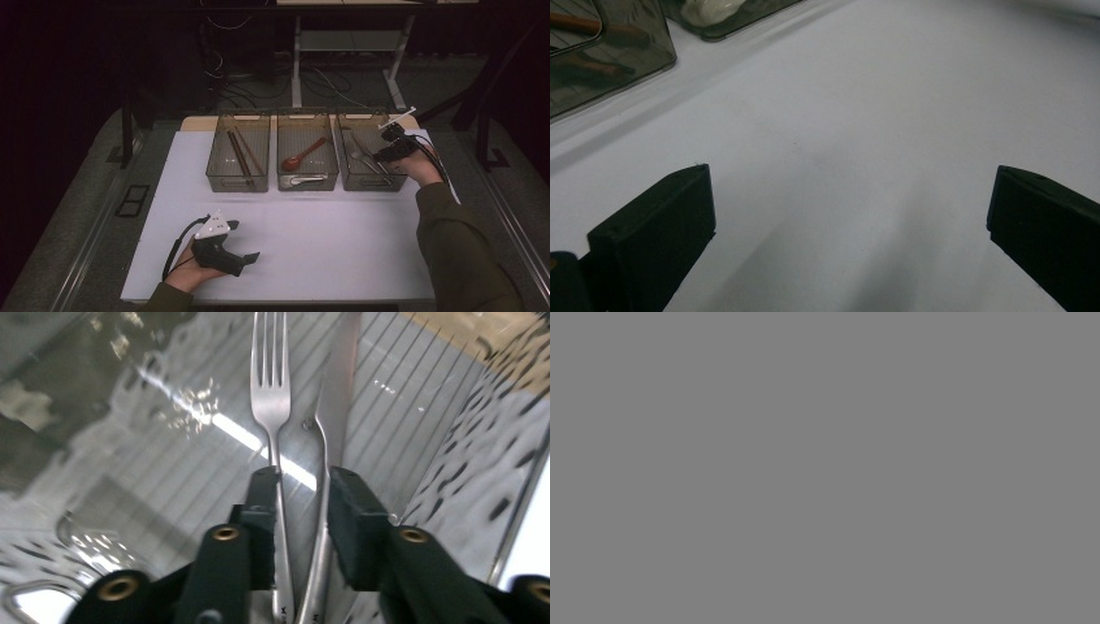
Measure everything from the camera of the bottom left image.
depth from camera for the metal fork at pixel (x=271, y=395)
167 mm.
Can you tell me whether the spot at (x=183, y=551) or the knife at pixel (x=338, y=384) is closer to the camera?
The spot at (x=183, y=551).
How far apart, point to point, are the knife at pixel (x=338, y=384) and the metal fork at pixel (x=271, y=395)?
42 mm.
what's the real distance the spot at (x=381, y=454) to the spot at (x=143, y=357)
155 mm.
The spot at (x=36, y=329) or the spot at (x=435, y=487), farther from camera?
The spot at (x=36, y=329).
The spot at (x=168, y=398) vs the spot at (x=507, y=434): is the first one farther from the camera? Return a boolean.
True
